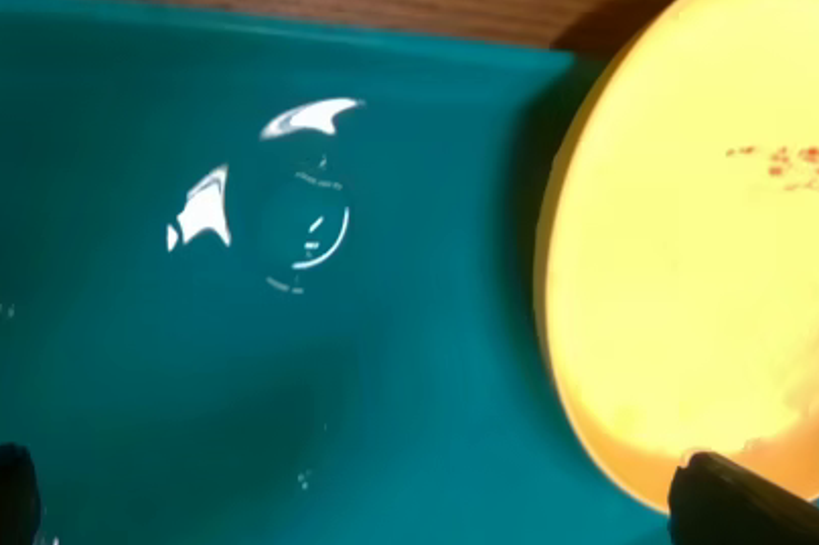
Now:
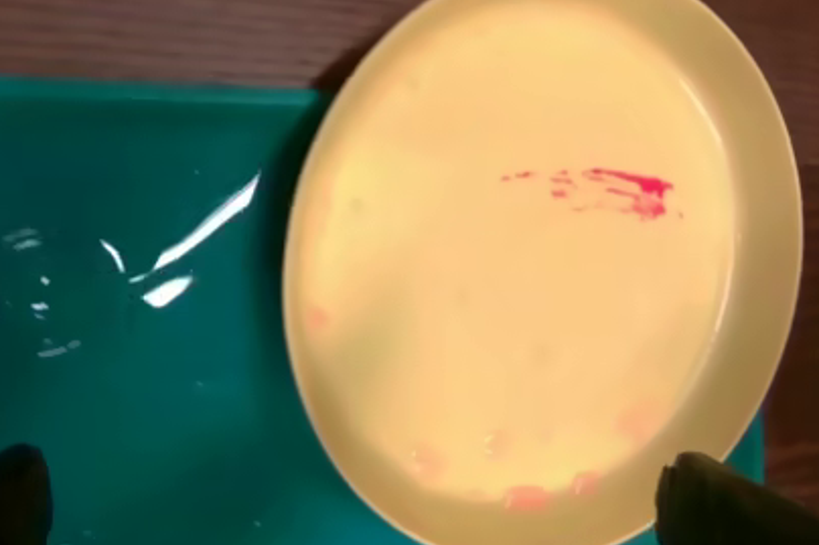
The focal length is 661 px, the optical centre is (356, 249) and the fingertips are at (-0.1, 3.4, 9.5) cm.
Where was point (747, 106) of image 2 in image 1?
out of view
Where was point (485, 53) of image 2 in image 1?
[735, 27]
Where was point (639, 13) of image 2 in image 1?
out of view
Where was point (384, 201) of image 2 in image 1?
[621, 165]
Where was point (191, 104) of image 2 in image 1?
[458, 60]
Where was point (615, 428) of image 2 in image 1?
[783, 401]
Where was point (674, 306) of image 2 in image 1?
out of view
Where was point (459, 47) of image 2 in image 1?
[715, 21]
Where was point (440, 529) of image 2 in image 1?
[637, 480]
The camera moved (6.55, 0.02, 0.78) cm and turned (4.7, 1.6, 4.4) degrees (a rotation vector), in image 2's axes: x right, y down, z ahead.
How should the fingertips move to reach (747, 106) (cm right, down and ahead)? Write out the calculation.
Same point in image 1: out of view, so can't triangulate
Depth: about 22.0 cm
Right of the camera = (x - centre x) * depth / focal length = (747 - 356) * 22.0 / 661 = 13.0 cm
Down from the camera = (y - centre y) * depth / focal length = (106 - 249) * 22.0 / 661 = -4.8 cm
From the fingertips = (right, down, depth) - fingertips = (13.0, -4.8, 22.0) - (-0.1, 3.4, 9.5) = (13.1, -8.2, 12.5) cm
Would closing now pinch that exact spot? no
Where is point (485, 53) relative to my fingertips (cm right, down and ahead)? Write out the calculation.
Same point in image 1: (735, 27)
Lens distortion: small
Without the rotation = (735, 27) rotated by (-4.7, -1.6, -4.4) degrees = (687, 62)
Shift in x = 687 - 485 = 202 px
Pixels from centre = 687 - 356 = 331 px
Depth = (focal length * move right - pixels from centre * move ahead) / shift = (661 * 6.55 - 331 * 0.78) / 202 = (4329.55 - 258.18) / 202 = 4071.37 / 202 = 20.2 cm
Right of the camera = (x - centre x) * depth / focal length = (485 - 356) * 20.2 / 661 = 3.9 cm
Down from the camera = (y - centre y) * depth / focal length = (53 - 249) * 20.2 / 661 = -6.0 cm
From the fingertips = (right, down, depth) - fingertips = (3.9, -6.0, 20.2) - (-0.1, 3.4, 9.5) = (4.0, -9.4, 10.7) cm
Would closing now pinch that exact spot? no
